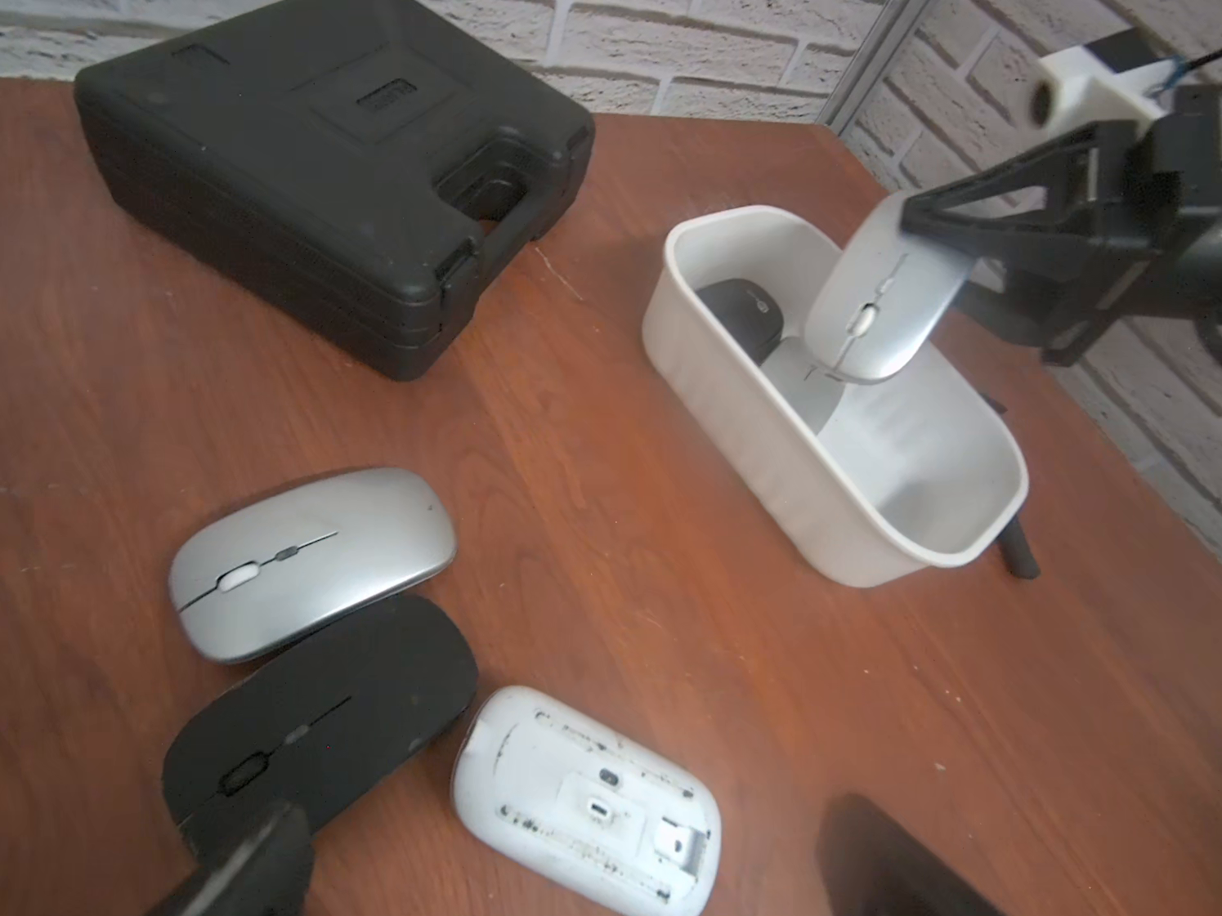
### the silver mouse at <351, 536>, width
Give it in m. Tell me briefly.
0.05 metres or so.

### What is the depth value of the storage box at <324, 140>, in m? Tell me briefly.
It's roughly 0.28 metres from the lens.

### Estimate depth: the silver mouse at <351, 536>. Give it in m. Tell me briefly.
Roughly 0.23 metres.

